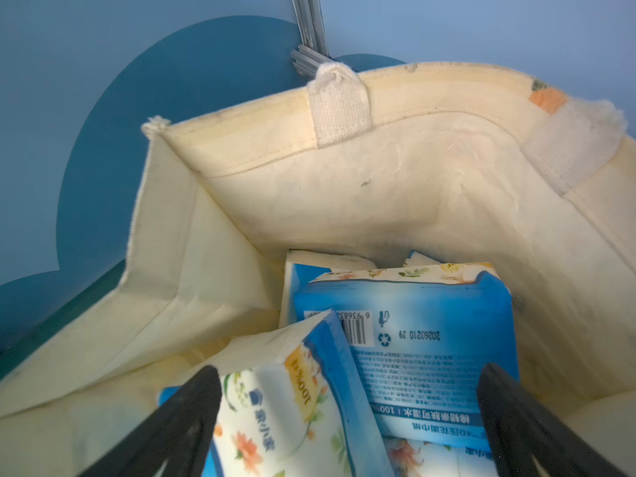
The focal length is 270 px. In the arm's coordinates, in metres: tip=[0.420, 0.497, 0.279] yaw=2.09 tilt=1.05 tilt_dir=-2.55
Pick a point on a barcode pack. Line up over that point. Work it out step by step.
Barcode pack: at (408, 335)
Going straight down, the gripper lands at: (356, 400)
Error right in the picture: about 0.030 m
Error up in the picture: about 0.029 m
Picture right, in the arm's axes = (cos(yaw), sin(yaw)) = (cos(2.09), sin(2.09)) = (-0.496, 0.868)
Picture up, in the arm's axes = (-sin(yaw), cos(yaw)) = (-0.868, -0.496)
Move = error right * picture right + error up * picture up = 0.030 * (-0.496, 0.868) + 0.029 * (-0.868, -0.496) = (-0.040, 0.012) m
Goal = tip + move = (0.420, 0.497) + (-0.040, 0.012) = (0.380, 0.509) m
Length of the move = sqrt((-0.040)^2 + 0.012^2) = 0.042 m
Already lined up (within 0.02 m)? 0.042 >= 0.02, so no
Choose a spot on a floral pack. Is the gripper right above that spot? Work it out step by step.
Floral pack: at (282, 419)
Going straight down, the gripper lands at: (356, 400)
Error right in the picture: about -0.028 m
Error up in the picture: about -0.008 m
Picture right, in the arm's axes = (cos(yaw), sin(yaw)) = (cos(2.09), sin(2.09)) = (-0.496, 0.868)
Picture up, in the arm's axes = (-sin(yaw), cos(yaw)) = (-0.868, -0.496)
Move = error right * picture right + error up * picture up = -0.028 * (-0.496, 0.868) + (-0.008) * (-0.868, -0.496) = (0.021, -0.020) m
Goal = tip + move = (0.420, 0.497) + (0.021, -0.020) = (0.441, 0.477) m
Length of the move = sqrt(0.021^2 + (-0.020)^2) = 0.029 m
Lined up (within 0.02 m)? 0.029 >= 0.02, so no
